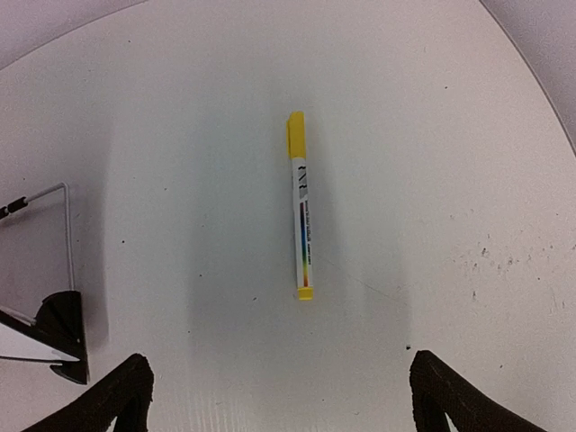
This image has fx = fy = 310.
Looking through the camera, the surface at x=48, y=47 is about 35.0 cm away.
The straight-line distance between the surface at x=216, y=121 and the surface at x=92, y=260 is 15.8 cm.
The surface at x=92, y=260 is at a depth of 22.3 cm.
The surface at x=427, y=128 lies at roughly 23.6 cm from the camera.
In the comparison between the surface at x=246, y=407 and the surface at x=137, y=246, the closer to the camera is the surface at x=246, y=407.
